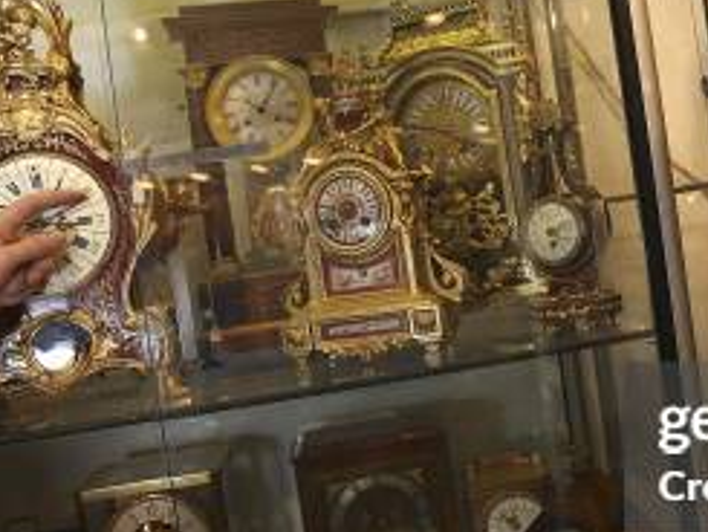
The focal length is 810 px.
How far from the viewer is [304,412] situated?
1355 mm

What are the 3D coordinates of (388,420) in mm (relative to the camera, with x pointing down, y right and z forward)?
(258, 64, 1367)

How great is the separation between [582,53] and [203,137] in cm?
64

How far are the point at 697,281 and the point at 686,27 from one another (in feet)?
1.30

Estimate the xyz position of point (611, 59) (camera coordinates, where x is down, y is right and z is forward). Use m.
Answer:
(-0.33, 0.41, 1.23)

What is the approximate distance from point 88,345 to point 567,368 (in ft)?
2.48

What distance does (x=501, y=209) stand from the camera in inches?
54.1

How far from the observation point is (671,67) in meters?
1.20

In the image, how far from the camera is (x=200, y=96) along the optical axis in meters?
1.38

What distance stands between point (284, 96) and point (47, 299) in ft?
1.59

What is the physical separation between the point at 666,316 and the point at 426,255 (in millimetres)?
389

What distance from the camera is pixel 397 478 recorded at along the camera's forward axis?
136cm

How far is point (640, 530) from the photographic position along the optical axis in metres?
1.27

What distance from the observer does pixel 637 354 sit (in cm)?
123

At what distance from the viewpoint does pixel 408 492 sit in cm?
136

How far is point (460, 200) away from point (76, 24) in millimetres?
749

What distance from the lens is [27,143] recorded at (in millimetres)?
1312

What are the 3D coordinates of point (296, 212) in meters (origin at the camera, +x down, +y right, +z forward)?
(-0.09, -0.09, 1.33)
